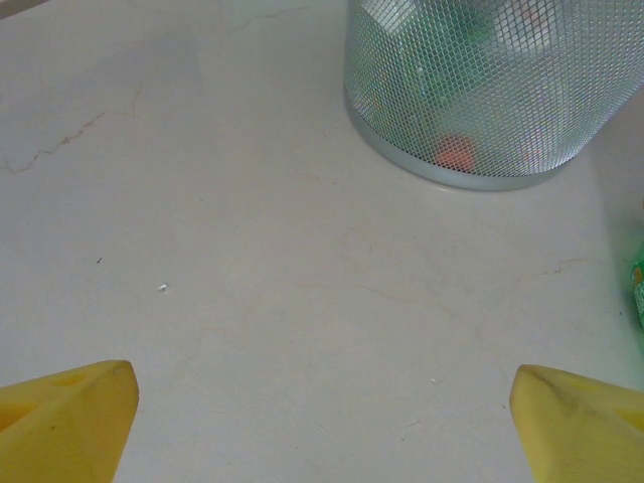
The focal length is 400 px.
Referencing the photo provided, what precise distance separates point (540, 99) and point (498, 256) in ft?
0.34

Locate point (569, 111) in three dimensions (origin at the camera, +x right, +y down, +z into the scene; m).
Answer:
(0.157, -0.082, 0.246)

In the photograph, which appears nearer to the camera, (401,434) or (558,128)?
(401,434)

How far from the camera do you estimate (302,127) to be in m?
0.33

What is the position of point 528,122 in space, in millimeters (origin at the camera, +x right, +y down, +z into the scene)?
(134, -77, 252)

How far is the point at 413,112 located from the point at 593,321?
0.18 m

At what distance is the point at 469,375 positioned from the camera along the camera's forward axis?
0.23m

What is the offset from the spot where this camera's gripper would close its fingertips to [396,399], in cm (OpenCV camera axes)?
(4.2, 5.5, 12.6)

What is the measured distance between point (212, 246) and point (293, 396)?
113 mm

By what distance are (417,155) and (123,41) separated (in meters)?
0.31

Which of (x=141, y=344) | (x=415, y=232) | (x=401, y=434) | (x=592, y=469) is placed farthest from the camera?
(x=415, y=232)

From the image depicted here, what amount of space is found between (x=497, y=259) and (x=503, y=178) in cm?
6.6

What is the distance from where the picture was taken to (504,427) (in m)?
0.21

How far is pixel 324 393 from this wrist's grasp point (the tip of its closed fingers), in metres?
0.14

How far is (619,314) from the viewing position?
25.2 cm

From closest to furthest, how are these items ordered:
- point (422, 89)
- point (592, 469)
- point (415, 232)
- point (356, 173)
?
point (592, 469) → point (422, 89) → point (415, 232) → point (356, 173)

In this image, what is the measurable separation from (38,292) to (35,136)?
5.75 inches

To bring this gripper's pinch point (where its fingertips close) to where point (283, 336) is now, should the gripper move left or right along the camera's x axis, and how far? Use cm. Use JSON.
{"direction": "left", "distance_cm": 2.3}

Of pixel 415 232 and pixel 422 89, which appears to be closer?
pixel 422 89

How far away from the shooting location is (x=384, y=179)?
0.998 ft

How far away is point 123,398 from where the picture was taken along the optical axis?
0.09 meters

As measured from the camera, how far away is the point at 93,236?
10.54 inches

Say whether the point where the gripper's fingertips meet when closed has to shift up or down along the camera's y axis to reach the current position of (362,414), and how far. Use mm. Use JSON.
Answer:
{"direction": "down", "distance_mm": 61}

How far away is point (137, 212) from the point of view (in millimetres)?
280

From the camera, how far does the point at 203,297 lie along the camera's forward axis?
0.25m

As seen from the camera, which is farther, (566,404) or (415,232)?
(415,232)

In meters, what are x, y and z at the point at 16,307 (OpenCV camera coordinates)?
(-0.186, 0.040, 0.239)
